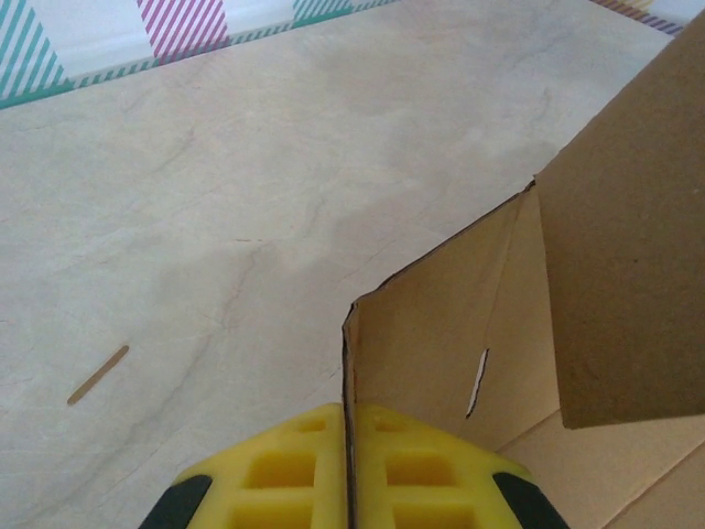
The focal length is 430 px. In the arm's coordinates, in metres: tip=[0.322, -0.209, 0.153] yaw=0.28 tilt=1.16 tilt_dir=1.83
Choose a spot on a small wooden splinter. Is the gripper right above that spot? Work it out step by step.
Small wooden splinter: at (123, 349)
Going straight down, the gripper lands: below the picture
Error right in the picture ≈ -0.122 m
Error up in the picture ≈ 0.090 m
Picture right, in the arm's axes = (cos(yaw), sin(yaw)) = (cos(0.28), sin(0.28)) = (0.961, 0.276)
Picture up, in the arm's axes = (-sin(yaw), cos(yaw)) = (-0.276, 0.961)
Move = error right × picture right + error up × picture up = -0.122 × (0.961, 0.276) + 0.090 × (-0.276, 0.961) = (-0.142, 0.053) m
New position = tip + move = (0.322, -0.209) + (-0.142, 0.053) = (0.180, -0.156) m
Distance to move = √((-0.142)² + 0.053²) = 0.152 m
Lined up (within 0.02 m)? 0.152 ≥ 0.02, so no
